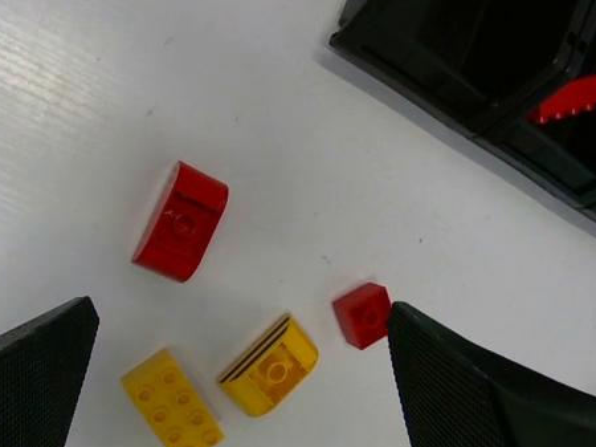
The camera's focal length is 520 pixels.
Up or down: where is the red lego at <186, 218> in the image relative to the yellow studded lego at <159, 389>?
up

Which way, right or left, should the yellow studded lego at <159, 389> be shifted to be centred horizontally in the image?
right

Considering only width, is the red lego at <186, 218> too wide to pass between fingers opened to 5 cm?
no

